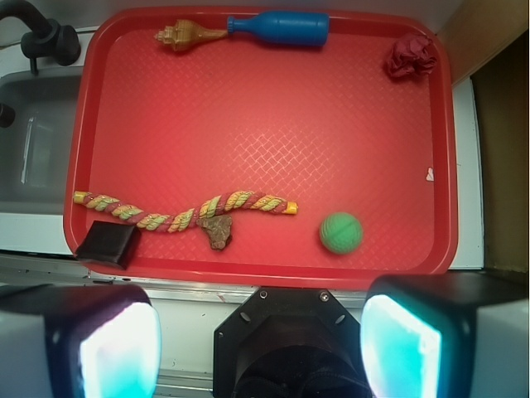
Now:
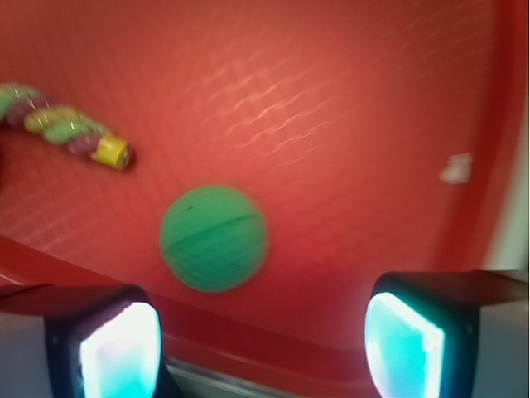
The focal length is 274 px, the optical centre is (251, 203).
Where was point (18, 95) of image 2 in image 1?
[249, 194]
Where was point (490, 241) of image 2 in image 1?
[455, 200]
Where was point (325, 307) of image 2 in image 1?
[395, 251]
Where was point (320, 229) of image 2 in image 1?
[381, 217]
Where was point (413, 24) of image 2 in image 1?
[391, 121]
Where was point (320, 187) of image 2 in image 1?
[375, 200]
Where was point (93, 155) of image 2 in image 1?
[285, 211]
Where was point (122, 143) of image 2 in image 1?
[295, 203]
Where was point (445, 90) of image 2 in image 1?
[414, 144]
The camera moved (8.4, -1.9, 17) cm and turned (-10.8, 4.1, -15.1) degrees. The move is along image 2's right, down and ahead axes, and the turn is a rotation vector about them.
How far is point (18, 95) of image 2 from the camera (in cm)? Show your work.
In image 1: (249, 194)
Lens distortion: too large to triangulate
Depth by eye ≈ 10.4 cm
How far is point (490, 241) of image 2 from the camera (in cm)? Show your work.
In image 1: (455, 200)
Lens distortion: too large to triangulate
Depth by eye ≈ 11.2 cm
